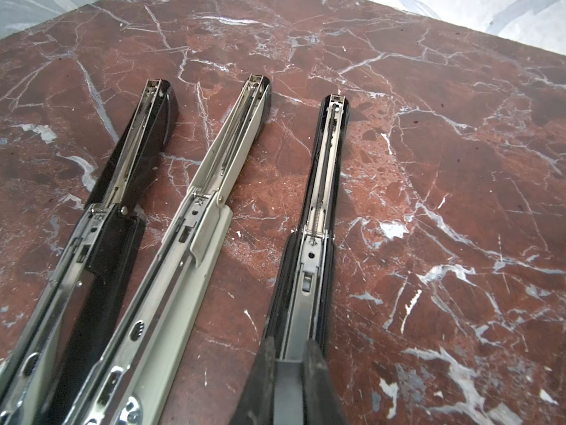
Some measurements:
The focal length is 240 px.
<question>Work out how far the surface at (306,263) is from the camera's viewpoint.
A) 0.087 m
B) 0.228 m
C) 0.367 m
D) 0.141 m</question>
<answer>D)</answer>
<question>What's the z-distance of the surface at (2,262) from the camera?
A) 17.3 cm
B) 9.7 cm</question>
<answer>A)</answer>
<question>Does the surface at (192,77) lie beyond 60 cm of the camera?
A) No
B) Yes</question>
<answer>A)</answer>
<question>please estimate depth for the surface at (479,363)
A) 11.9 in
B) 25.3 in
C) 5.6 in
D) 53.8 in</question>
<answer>C)</answer>
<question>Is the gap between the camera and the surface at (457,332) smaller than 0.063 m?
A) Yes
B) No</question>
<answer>B)</answer>
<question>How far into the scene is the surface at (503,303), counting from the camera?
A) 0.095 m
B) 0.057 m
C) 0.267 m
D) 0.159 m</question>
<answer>D)</answer>
